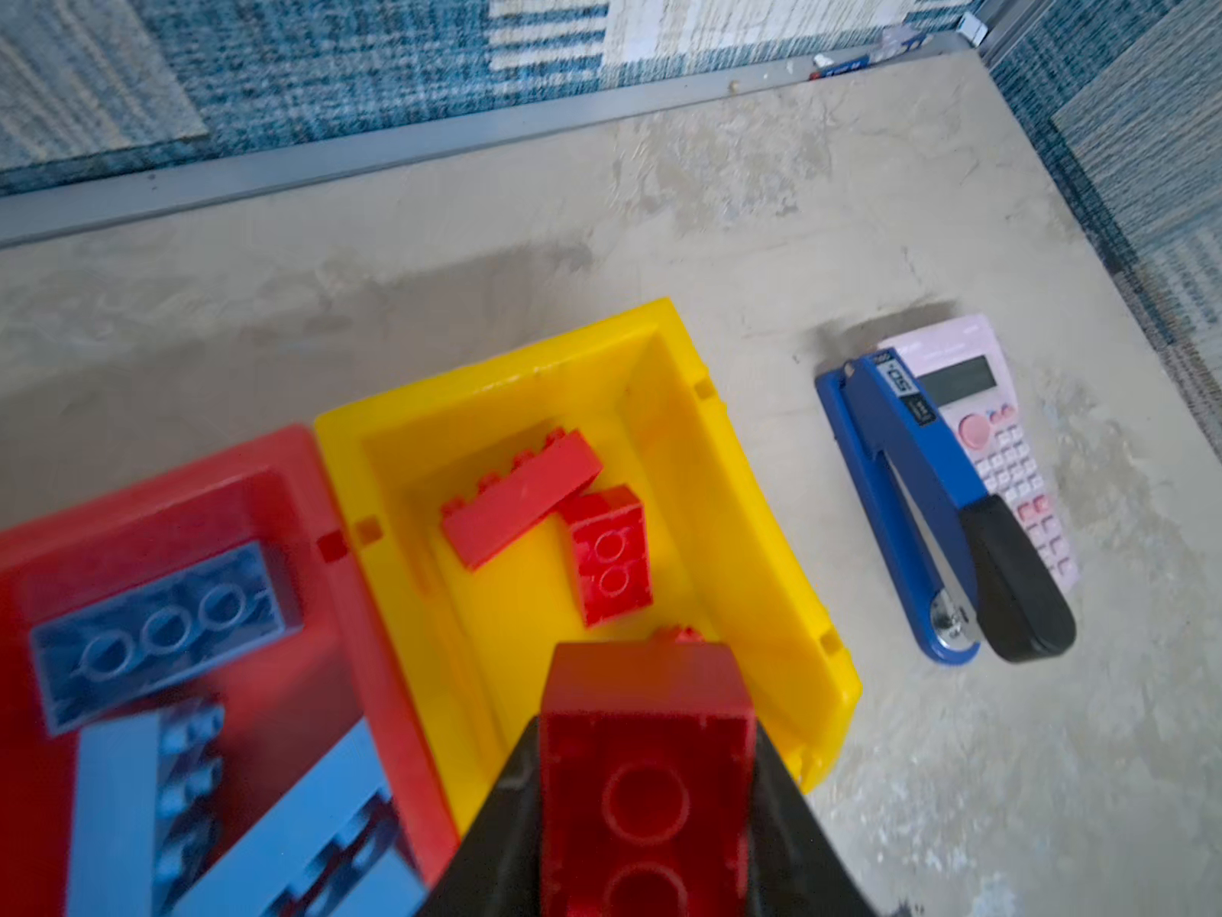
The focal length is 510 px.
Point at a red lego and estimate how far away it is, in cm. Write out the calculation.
Location: (644, 785)
Endpoints: (538, 775), (752, 775)
Apparent span = 752 − 538 = 214 px
Actual span ≈ 3.1 cm
Distance = focal length × actual span / apparent span = 510 × 3.1 / 214 = 7.4 cm
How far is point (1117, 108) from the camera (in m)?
0.390
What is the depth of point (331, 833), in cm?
15.7
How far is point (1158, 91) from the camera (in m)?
0.368
